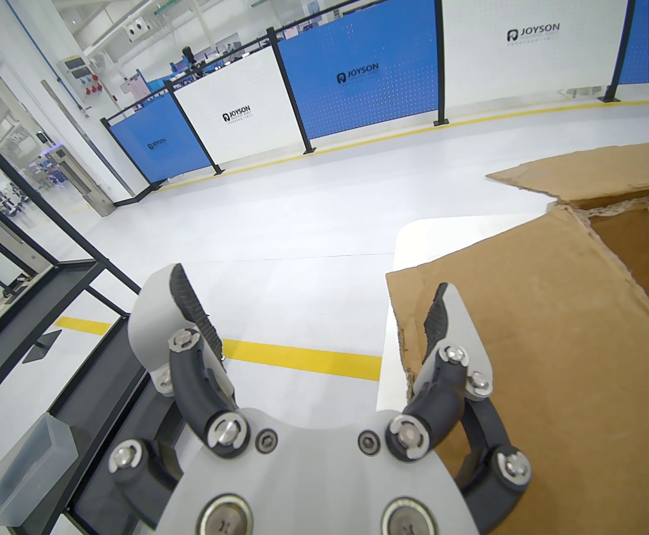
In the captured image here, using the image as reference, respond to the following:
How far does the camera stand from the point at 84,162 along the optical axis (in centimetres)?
333.6

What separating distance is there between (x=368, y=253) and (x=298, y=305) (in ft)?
1.62

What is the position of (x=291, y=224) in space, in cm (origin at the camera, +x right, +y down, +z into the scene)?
(-17.4, -36.8, 181.8)

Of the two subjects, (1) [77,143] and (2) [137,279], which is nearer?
(2) [137,279]

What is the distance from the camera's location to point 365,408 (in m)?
0.85

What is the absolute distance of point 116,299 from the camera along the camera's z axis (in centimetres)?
177.6

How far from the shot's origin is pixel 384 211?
1600 millimetres

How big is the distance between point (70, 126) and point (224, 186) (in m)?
2.42

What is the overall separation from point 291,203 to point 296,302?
107.3 cm

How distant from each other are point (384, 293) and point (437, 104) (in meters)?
2.19

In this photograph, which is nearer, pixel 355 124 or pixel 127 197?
pixel 355 124

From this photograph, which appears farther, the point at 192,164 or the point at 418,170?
the point at 192,164

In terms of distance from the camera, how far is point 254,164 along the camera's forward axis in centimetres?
309.2

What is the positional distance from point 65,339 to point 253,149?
2.64 meters

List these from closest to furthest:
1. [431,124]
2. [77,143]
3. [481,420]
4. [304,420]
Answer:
[481,420]
[304,420]
[431,124]
[77,143]

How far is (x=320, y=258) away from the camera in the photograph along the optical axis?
146.1 cm

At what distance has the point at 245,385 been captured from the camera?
3.393 feet

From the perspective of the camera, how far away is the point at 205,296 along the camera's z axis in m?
1.53

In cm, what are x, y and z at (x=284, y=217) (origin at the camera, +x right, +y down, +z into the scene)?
(-24.5, -44.2, 192.3)

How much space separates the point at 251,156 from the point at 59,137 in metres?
2.78

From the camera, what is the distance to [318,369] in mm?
1003

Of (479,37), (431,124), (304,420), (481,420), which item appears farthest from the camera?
(431,124)

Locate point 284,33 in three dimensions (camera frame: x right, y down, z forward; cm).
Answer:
(-30.7, -240.1, 229.0)
